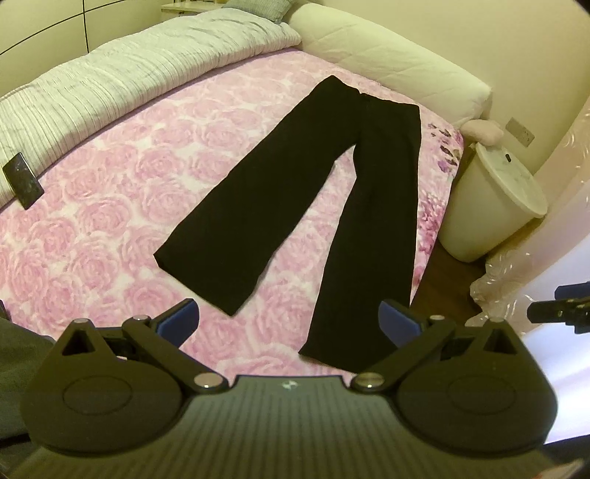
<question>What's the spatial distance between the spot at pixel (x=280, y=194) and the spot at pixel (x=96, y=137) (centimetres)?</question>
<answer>58.4 cm</answer>
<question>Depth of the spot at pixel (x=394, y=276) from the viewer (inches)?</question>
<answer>21.6 in</answer>
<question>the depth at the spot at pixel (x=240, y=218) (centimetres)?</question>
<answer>55.4 cm</answer>
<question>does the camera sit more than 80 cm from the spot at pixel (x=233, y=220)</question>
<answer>no</answer>
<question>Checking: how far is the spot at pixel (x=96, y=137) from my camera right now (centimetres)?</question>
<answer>61.5 cm</answer>
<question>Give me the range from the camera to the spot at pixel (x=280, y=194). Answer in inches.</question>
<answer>24.2 in</answer>
